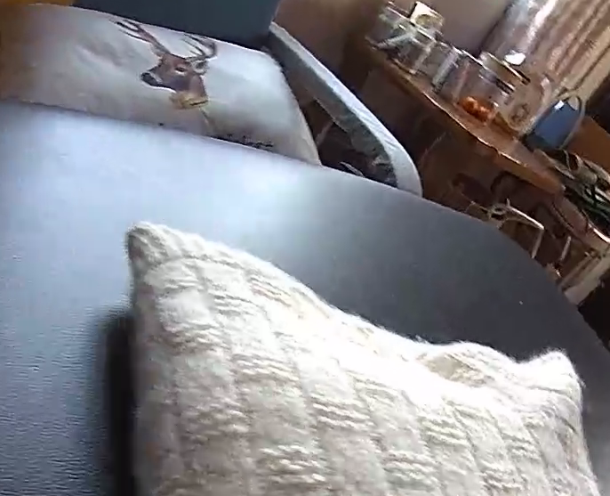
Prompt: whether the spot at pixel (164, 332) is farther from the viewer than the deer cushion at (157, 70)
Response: no

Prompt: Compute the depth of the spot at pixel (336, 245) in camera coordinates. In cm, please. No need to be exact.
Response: 43cm

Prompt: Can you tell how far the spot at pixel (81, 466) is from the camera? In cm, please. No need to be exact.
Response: 18cm

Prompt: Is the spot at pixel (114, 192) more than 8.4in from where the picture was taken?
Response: yes

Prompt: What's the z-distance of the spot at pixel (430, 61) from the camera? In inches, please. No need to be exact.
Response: 52in

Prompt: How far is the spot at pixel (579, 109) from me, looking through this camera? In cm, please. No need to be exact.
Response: 187cm

